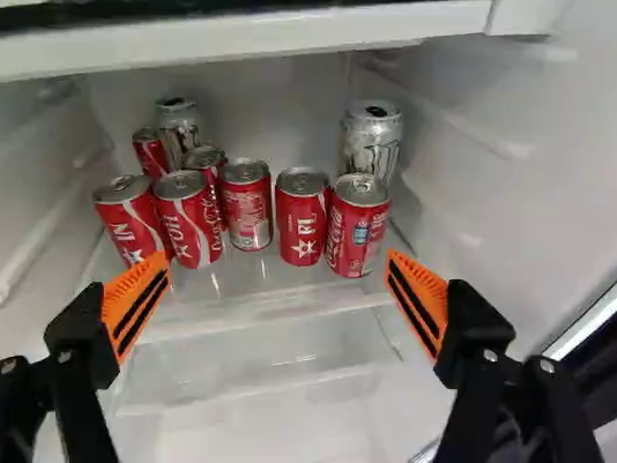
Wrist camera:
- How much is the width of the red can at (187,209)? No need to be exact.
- ~0.05 m
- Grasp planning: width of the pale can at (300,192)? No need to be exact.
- ~0.05 m
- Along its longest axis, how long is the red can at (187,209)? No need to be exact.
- ~0.11 m
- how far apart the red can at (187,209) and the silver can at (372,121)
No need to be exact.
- ~0.20 m
